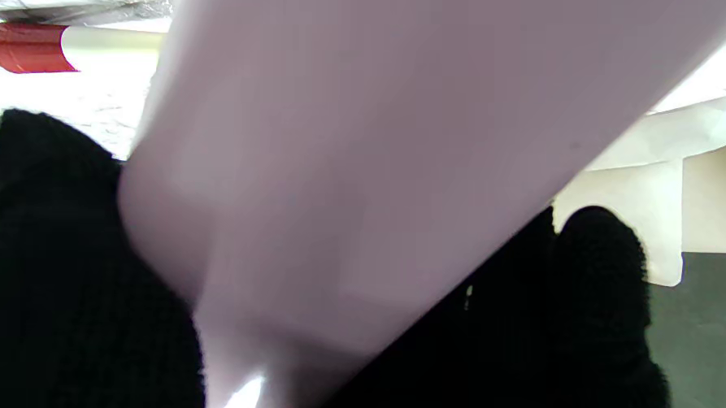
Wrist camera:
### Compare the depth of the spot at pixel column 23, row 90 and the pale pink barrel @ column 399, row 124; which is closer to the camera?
the pale pink barrel @ column 399, row 124

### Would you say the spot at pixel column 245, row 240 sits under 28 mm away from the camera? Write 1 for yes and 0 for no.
0

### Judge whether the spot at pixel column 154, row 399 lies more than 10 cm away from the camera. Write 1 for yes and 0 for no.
0

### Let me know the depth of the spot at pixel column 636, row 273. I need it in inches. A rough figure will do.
around 3 in

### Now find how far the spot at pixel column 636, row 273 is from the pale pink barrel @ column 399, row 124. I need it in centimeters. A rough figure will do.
around 6 cm

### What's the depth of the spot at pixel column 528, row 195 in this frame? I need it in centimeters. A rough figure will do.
around 7 cm

